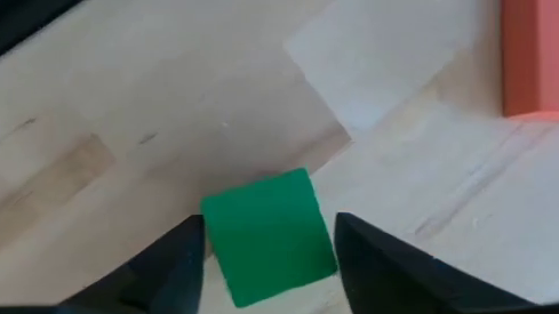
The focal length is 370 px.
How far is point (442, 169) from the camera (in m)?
0.14
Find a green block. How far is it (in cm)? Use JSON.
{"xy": [263, 220], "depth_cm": 9.6}
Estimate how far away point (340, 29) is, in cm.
13.6
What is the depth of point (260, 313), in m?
0.13
